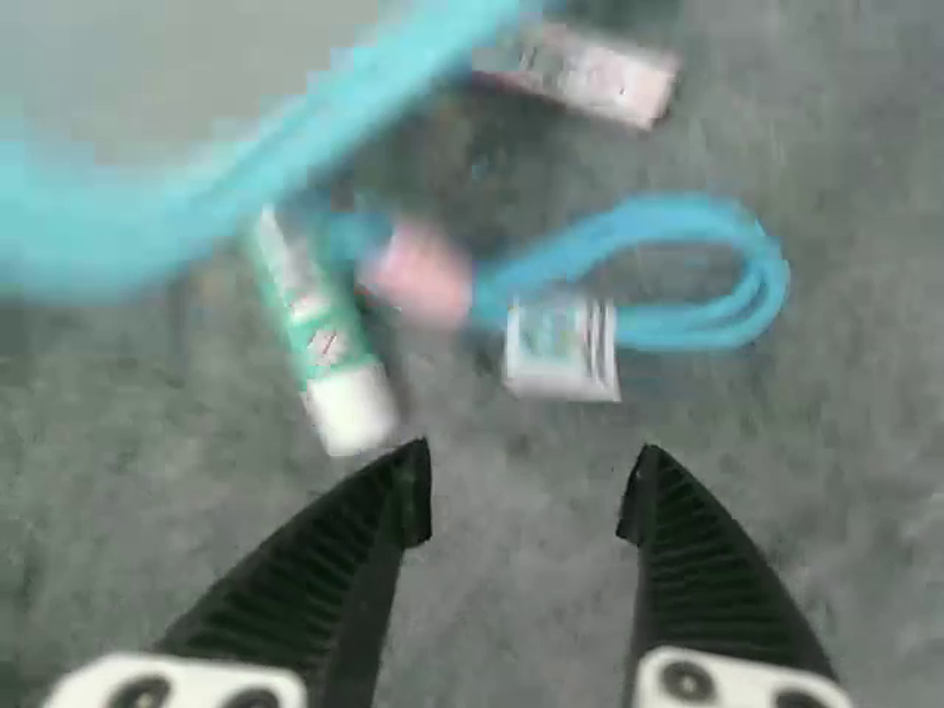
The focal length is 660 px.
in camera coordinates (x right, y down, z forward), what is the position of the green-and-white tube? use inches. -1.5, 0.4, 6.9
What is the 3D position of the small tag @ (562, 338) relative to the camera, given as x, y, z in inches with axes x right, y down, z forward? 0.9, -0.2, 7.6
